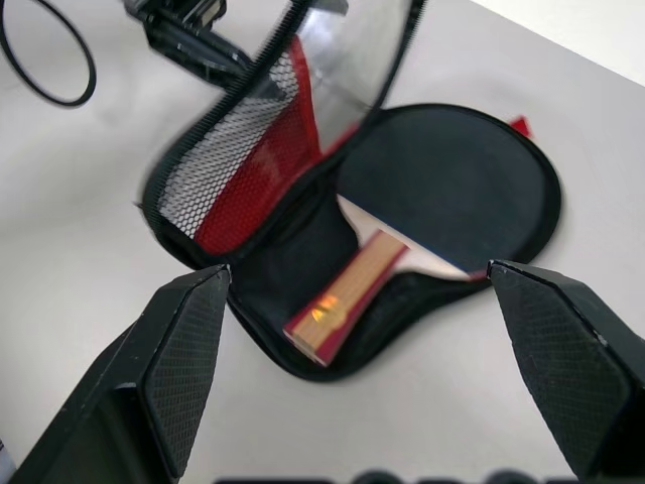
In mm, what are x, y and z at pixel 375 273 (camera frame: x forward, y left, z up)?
(276, -40, -23)

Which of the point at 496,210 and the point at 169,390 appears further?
the point at 496,210

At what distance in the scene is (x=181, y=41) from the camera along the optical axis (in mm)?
209

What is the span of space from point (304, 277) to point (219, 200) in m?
0.083

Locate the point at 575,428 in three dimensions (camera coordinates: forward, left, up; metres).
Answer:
(0.070, -0.046, -0.034)

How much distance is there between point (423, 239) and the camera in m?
0.299

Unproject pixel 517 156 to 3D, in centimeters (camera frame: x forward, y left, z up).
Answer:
(34.5, -17.6, 7.5)

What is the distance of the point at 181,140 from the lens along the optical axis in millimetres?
189

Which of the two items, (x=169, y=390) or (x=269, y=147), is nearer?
(x=169, y=390)

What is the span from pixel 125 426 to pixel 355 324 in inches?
8.23

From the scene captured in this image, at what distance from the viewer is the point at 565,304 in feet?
0.242

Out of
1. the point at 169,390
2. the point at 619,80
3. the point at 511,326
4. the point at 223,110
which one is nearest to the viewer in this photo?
the point at 169,390

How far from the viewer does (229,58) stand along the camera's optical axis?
205mm

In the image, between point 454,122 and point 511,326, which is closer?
point 511,326

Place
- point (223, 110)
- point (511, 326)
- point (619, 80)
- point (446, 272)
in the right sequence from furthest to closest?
point (619, 80) → point (446, 272) → point (223, 110) → point (511, 326)

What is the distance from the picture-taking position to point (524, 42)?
0.451 meters

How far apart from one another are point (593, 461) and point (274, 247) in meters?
0.231

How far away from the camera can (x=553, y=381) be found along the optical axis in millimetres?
76

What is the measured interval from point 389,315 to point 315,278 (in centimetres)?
5.6

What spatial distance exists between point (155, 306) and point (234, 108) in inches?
6.01

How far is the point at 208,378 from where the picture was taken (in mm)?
86

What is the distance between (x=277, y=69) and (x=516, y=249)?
219 millimetres

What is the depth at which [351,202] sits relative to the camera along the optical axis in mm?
310
